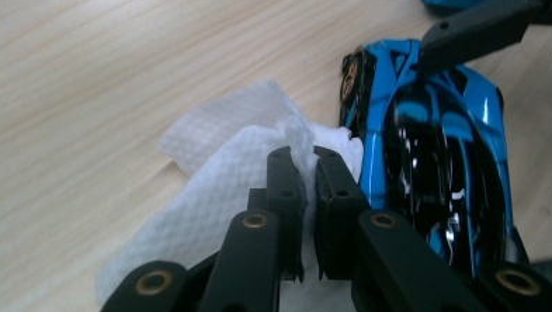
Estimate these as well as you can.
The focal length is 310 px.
Comparing the bunched white wipe seen at [214, 196] with the point at [51, 47], the nearer to the camera is the bunched white wipe seen at [214, 196].
The distance separating the point at [384, 218] and the bunched white wipe seen at [214, 196] is roughly 5.1 cm.
The point at [65, 191] has a depth from the camera of 11.0 cm.
From where the picture was taken, the point at [384, 218] is about 7.2 cm away.
The z-distance from the camera to the point at [401, 163] is 11.0 cm.
Comparing the point at [51, 30] with the point at [474, 215], the nearer to the camera is the point at [474, 215].
The vector from the point at [401, 163] to the point at [51, 47] has a length of 15.2 cm.
In this image, the depth of the point at [311, 120] is roughly 13.4 cm.
